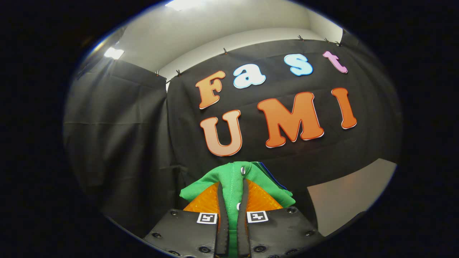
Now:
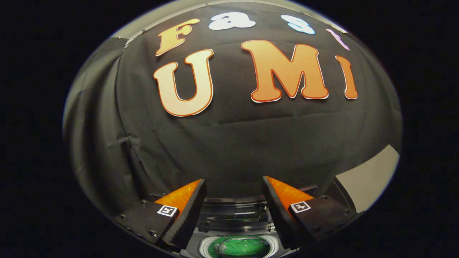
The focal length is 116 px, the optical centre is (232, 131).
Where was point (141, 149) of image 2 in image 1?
[187, 175]
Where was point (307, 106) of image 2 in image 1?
[306, 145]
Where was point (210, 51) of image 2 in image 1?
[238, 112]
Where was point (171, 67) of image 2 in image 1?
[213, 121]
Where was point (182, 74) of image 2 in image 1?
[221, 127]
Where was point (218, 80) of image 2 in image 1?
[244, 133]
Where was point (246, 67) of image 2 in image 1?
[262, 122]
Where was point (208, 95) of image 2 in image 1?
[239, 144]
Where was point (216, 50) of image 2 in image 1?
[242, 110]
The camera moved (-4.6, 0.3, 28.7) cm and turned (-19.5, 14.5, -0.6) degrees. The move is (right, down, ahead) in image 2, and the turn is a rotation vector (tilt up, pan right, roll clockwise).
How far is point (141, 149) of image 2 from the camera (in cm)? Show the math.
Same point in image 1: (187, 175)
Lens distortion: too large to triangulate
Estimated depth ≈ 50.4 cm
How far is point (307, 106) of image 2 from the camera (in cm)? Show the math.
Same point in image 1: (306, 145)
Lens distortion: too large to triangulate
Estimated depth ≈ 42.4 cm
